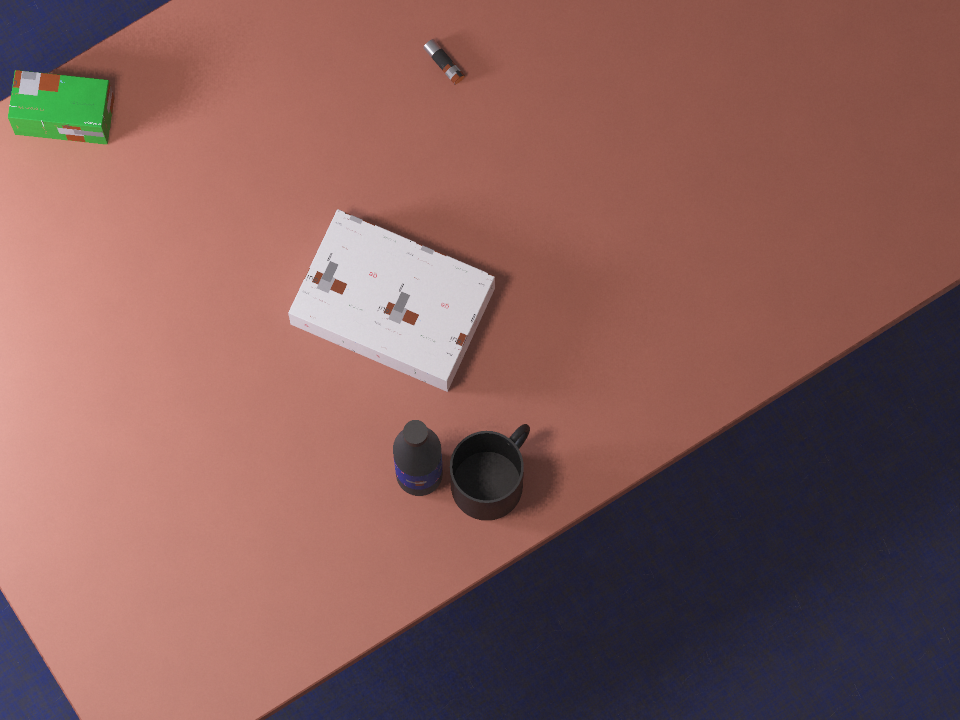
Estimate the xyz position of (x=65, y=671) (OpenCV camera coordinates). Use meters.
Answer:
(-0.521, 0.391, 4.404)

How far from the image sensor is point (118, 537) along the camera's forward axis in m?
4.447

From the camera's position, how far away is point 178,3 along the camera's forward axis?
15.172 ft

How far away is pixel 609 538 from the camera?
17.626ft

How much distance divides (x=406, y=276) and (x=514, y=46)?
0.363 metres

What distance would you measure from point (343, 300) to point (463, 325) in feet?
0.513

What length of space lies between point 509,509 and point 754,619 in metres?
1.006

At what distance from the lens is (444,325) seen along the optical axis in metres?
4.454

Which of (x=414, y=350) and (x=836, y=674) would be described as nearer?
(x=414, y=350)

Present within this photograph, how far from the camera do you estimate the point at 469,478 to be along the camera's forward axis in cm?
446.0

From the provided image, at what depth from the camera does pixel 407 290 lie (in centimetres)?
446.5

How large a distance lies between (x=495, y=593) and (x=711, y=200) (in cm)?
101.6

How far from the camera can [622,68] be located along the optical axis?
181.08 inches

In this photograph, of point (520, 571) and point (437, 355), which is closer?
point (437, 355)

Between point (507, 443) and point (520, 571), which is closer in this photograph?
point (507, 443)

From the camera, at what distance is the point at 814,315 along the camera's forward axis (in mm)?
4515

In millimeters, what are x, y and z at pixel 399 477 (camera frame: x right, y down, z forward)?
(-101, 148, 4405)
